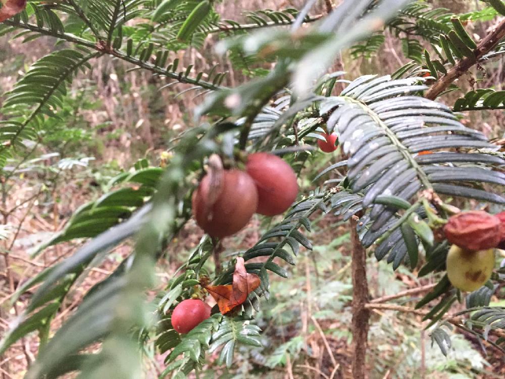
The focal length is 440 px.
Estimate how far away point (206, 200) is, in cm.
13.4
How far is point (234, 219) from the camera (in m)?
0.138
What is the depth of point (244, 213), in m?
0.138
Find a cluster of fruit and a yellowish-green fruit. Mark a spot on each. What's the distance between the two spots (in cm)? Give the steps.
Cluster of fruit: pixel (244, 194), depth ≈ 13.7 cm
Yellowish-green fruit: pixel (469, 267), depth ≈ 14.6 cm
Difference in the image plane ≈ 7.9 cm
Depth difference = 14.6 − 13.7 = 0.9 cm
Distance = √(difference in the image plane² + depth difference²) = √(7.9² + 0.9²) = 8.0 cm
